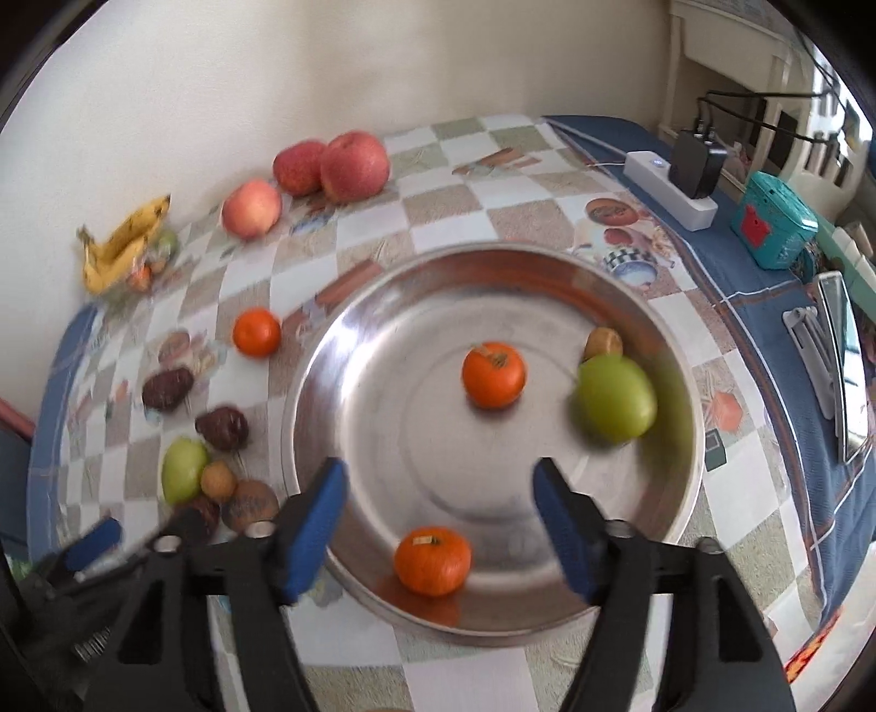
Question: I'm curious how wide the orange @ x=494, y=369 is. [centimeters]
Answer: 3 cm.

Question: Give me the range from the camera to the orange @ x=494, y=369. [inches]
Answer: 7 in.

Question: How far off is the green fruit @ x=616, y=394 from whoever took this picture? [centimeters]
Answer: 15 cm.

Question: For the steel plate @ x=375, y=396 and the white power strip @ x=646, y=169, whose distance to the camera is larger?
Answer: The white power strip.

